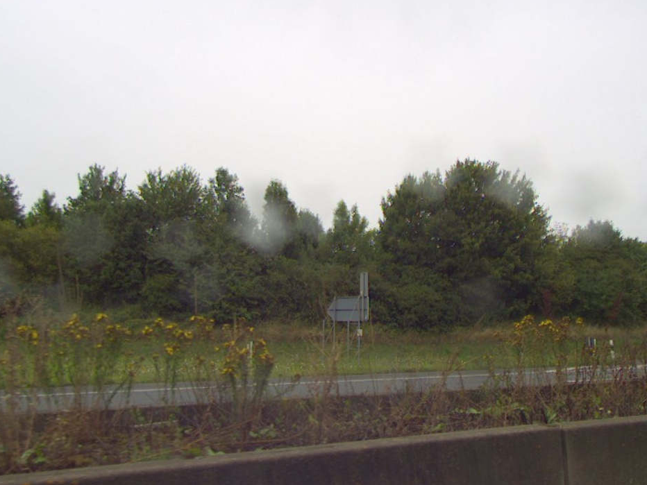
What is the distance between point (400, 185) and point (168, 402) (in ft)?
152

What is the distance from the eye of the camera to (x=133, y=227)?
46618 millimetres

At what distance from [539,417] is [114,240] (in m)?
46.5

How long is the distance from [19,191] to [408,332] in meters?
36.6

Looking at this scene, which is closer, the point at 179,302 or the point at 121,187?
the point at 179,302

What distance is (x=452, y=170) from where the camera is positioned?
160ft

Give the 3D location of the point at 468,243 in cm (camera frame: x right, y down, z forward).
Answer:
(953, 12, 4614)

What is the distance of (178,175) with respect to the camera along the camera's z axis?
50609 millimetres

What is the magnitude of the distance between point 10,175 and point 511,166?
1631 inches

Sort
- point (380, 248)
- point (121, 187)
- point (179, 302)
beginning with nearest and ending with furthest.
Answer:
1. point (179, 302)
2. point (380, 248)
3. point (121, 187)

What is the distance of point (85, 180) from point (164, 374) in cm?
5455

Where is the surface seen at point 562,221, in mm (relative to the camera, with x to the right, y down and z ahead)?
(18331, -1482, 54074)

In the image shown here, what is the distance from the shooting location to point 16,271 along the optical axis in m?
45.9

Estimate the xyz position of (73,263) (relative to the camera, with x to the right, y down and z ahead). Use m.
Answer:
(-17.07, 1.33, 45.87)

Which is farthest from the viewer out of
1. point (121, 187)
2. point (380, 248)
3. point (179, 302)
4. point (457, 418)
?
point (121, 187)

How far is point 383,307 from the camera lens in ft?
147

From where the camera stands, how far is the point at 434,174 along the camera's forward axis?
52322 millimetres

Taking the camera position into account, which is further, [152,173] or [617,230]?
[617,230]

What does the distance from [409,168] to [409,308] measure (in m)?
12.2

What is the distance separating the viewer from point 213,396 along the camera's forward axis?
13.2 feet

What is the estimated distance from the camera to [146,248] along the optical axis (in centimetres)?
4605

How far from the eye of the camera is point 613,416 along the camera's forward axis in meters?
4.29

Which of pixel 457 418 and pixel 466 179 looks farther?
pixel 466 179
